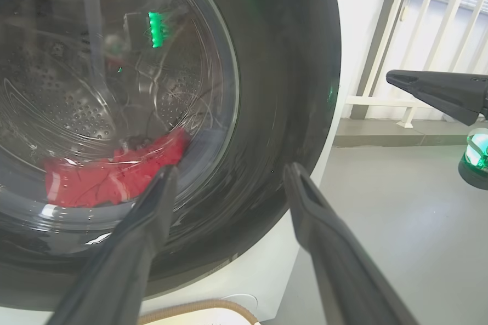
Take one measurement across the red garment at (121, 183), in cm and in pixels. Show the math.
True size ≈ 6.9 cm
Edge pixels: (114, 152), (126, 201)
Size in the image = sqrt((126 - 114)^2 + (201 - 152)^2) = 50 px
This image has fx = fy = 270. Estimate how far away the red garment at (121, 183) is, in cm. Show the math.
Depth = focal length * true size / size in the image = 270 * 6.9 / 50 = 37.3 cm
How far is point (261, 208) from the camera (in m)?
0.317
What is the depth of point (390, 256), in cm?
77.9
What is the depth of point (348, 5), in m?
0.283
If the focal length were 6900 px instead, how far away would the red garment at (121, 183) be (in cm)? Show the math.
Depth = focal length * true size / size in the image = 6900 * 6.9 / 50 = 952.2 cm
